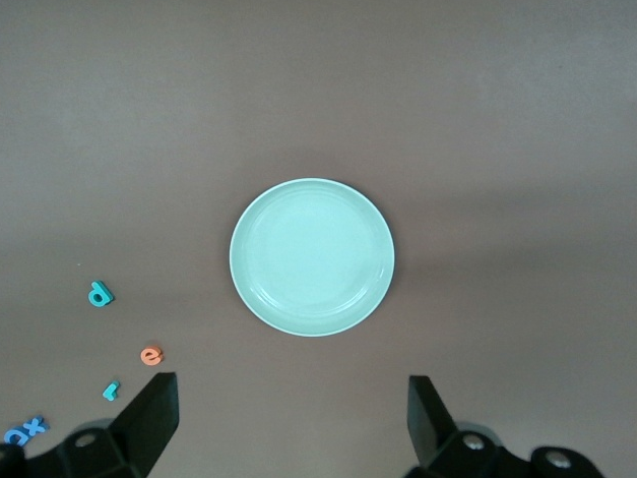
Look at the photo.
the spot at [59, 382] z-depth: 54.7cm
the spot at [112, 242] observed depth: 49.6cm
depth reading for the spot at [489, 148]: 46.2cm
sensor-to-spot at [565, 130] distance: 45.5cm
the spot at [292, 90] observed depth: 45.0cm
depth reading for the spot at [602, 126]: 45.4cm
